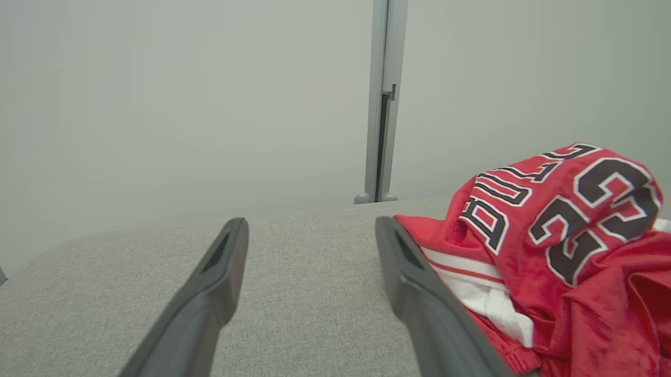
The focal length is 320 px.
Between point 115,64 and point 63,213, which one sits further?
point 63,213

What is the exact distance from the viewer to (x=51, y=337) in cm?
25.3

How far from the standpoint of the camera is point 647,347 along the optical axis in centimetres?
20.2

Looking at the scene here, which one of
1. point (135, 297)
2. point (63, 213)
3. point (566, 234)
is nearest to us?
point (566, 234)

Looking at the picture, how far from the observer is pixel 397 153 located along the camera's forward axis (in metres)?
0.794

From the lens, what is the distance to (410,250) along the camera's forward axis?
8.9cm

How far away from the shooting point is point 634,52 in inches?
30.36

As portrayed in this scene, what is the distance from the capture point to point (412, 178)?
2.714ft

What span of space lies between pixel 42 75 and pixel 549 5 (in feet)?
3.455

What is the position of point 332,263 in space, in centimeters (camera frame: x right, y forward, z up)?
(-0.3, 34.5, -8.2)

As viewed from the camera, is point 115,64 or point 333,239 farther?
point 115,64

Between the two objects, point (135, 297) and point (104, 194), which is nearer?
point (135, 297)

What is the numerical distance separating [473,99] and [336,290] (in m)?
0.636

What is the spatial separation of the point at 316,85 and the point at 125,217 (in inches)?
21.63

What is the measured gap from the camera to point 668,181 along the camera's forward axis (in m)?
0.947

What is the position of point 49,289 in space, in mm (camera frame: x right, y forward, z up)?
(-308, 315, -109)

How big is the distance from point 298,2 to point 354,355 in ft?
2.099

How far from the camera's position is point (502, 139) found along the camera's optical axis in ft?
2.683

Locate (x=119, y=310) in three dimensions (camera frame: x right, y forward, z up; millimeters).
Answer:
(-204, 283, -115)

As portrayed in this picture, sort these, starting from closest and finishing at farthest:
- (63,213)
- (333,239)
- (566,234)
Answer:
(566,234)
(333,239)
(63,213)

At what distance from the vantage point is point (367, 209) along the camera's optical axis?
488mm

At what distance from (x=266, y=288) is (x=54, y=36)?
660 mm

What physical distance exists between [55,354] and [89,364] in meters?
0.039
